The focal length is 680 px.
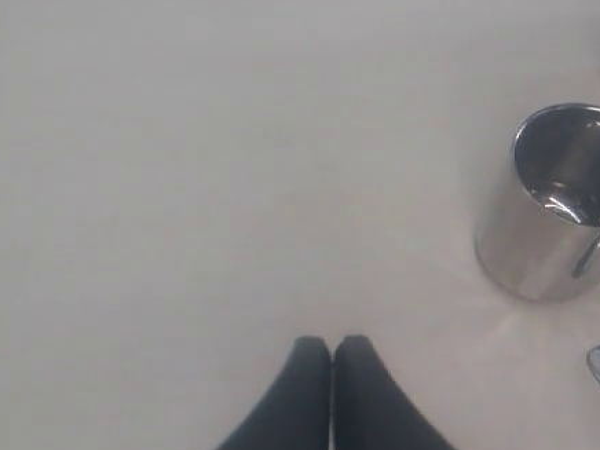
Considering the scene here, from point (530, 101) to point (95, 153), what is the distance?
273mm

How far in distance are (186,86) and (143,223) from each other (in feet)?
0.352

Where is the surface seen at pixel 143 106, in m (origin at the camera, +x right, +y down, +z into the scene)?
(-0.098, -0.075, 0.435)

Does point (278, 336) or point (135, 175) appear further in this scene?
point (135, 175)

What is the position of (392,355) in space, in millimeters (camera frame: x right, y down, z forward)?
(47, 66, 339)

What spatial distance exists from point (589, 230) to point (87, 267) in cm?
25.3

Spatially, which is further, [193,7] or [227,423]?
[193,7]

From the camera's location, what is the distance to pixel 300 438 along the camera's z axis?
80 millimetres

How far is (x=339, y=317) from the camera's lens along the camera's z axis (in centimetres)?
35.1

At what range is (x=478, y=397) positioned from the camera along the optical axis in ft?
1.067

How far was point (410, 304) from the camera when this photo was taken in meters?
0.353

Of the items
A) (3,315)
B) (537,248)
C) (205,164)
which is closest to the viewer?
(537,248)

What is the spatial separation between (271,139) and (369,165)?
0.063 m

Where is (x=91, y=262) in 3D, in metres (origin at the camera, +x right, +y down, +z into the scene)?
(-0.112, 0.020, 0.374)

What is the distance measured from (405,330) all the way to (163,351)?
0.402 feet

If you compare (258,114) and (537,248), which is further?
(258,114)

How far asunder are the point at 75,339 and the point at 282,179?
5.60 inches

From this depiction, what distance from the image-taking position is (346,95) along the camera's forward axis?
436 mm

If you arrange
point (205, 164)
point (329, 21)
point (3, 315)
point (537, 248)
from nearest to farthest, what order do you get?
point (537, 248), point (3, 315), point (205, 164), point (329, 21)

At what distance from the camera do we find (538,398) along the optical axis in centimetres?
32.4

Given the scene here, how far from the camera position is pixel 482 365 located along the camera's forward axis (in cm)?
33.4

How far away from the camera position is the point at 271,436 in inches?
3.17

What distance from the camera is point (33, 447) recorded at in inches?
12.60
